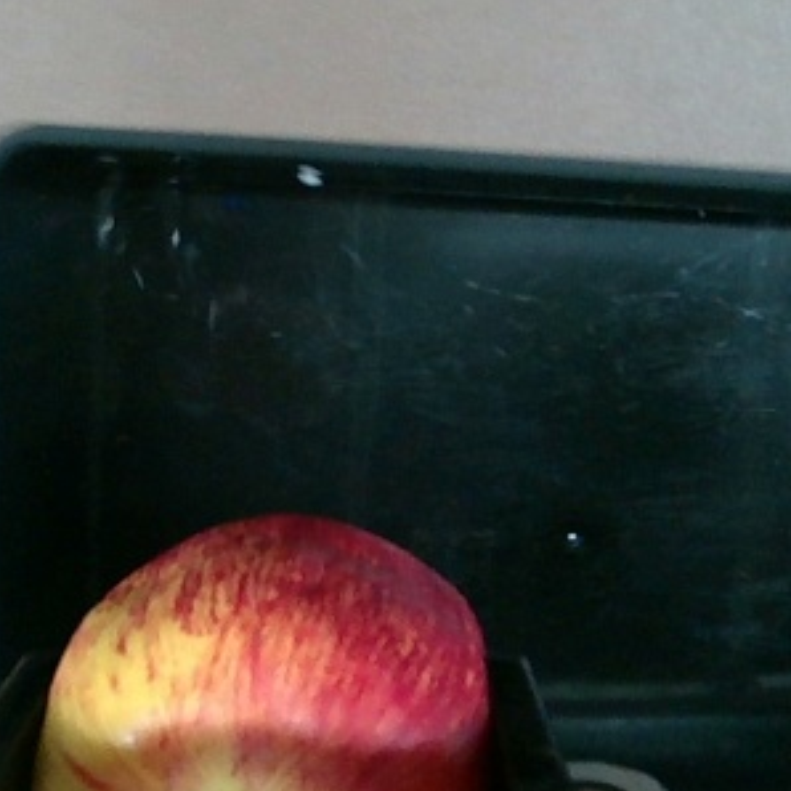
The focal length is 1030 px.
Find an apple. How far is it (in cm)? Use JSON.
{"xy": [261, 781], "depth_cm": 12.3}
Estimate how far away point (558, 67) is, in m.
0.299
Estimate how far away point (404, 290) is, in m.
0.306
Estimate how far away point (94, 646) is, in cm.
13.5
